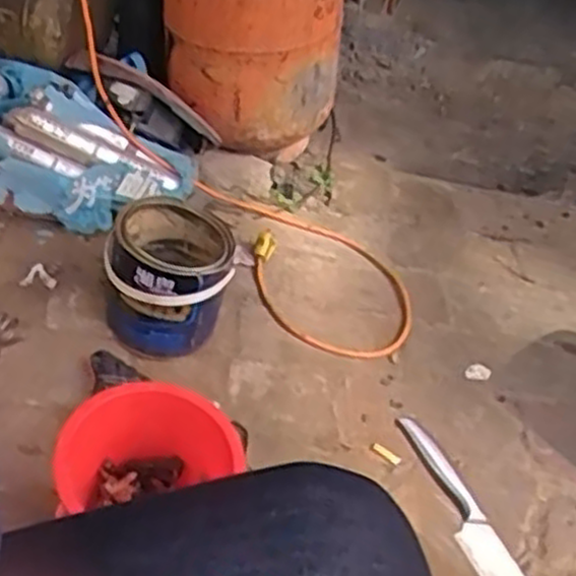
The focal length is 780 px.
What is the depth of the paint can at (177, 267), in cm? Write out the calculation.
Edge pixels: (169, 198), (169, 357)
True size: about 22.3 cm
Size in pixels = 357 - 198 = 159 px
Depth = focal length * true size / size in pixels = 780 * 22.3 / 159 = 109.4 cm
